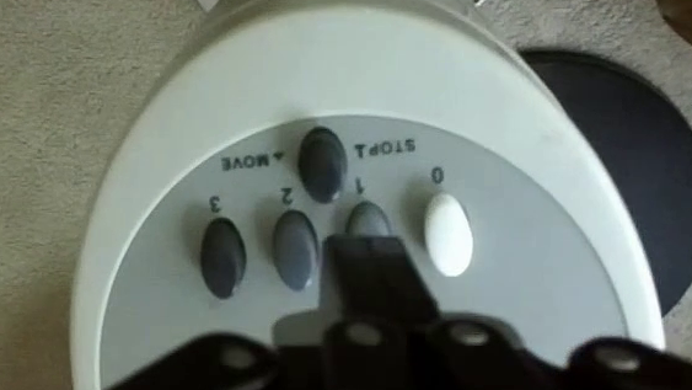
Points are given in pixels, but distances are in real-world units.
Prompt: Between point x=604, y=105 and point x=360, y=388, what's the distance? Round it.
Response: 88 centimeters

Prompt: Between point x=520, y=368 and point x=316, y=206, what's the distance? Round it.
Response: 10 centimeters

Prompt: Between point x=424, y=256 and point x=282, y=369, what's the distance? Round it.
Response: 10 centimeters

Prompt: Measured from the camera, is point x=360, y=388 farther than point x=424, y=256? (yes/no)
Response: no

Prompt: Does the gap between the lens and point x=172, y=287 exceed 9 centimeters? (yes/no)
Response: yes

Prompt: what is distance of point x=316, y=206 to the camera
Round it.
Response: 22 centimeters

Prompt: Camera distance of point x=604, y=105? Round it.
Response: 95 centimeters

